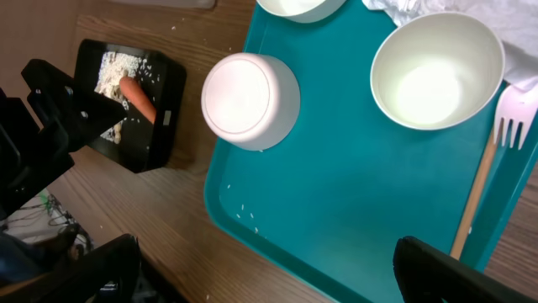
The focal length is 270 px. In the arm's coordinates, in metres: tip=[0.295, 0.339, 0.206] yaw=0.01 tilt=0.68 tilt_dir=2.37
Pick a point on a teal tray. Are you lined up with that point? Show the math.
Teal tray: pixel (361, 183)
Where the gripper would land if lowered vertically: (370, 190)
Offset right in the image: about -0.009 m
Offset up in the image: about 0.006 m
Image right, in the arm's axes = (cos(yaw), sin(yaw)) = (cos(0.01), sin(0.01)) = (1.000, 0.010)
Image up, in the arm's axes = (-sin(yaw), cos(yaw)) = (-0.010, 1.000)
Move = offset right * image right + offset up * image up = -0.009 * (1.000, 0.010) + 0.006 * (-0.010, 1.000) = (-0.009, 0.006) m
Goal = tip + move = (0.295, 0.339) + (-0.009, 0.006) = (0.286, 0.345) m
Distance to move = sqrt((-0.009)^2 + 0.006^2) = 0.011 m
Lined up (within 0.02 m)? 0.011 < 0.02, so yes
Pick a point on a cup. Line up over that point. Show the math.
Cup: pixel (250, 95)
Where the gripper would land if lowered vertically: (370, 190)
Offset right in the image: about -0.110 m
Offset up in the image: about 0.097 m
Image right, in the arm's axes = (cos(yaw), sin(yaw)) = (cos(0.01), sin(0.01)) = (1.000, 0.010)
Image up, in the arm's axes = (-sin(yaw), cos(yaw)) = (-0.010, 1.000)
Move = offset right * image right + offset up * image up = -0.110 * (1.000, 0.010) + 0.097 * (-0.010, 1.000) = (-0.111, 0.096) m
Goal = tip + move = (0.295, 0.339) + (-0.111, 0.096) = (0.184, 0.435) m
Distance to move = sqrt((-0.111)^2 + 0.096^2) = 0.147 m
Lined up to begin with (within 0.02 m)? 0.147 >= 0.02, so no
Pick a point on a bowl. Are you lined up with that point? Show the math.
Bowl: pixel (438, 66)
Where the gripper would land if lowered vertically: (370, 190)
Offset right in the image: about 0.059 m
Offset up in the image: about 0.109 m
Image right, in the arm's axes = (cos(yaw), sin(yaw)) = (cos(0.01), sin(0.01)) = (1.000, 0.010)
Image up, in the arm's axes = (-sin(yaw), cos(yaw)) = (-0.010, 1.000)
Move = offset right * image right + offset up * image up = 0.059 * (1.000, 0.010) + 0.109 * (-0.010, 1.000) = (0.058, 0.110) m
Goal = tip + move = (0.295, 0.339) + (0.058, 0.110) = (0.353, 0.449) m
Distance to move = sqrt(0.058^2 + 0.110^2) = 0.124 m
Lined up (within 0.02 m)? 0.124 >= 0.02, so no
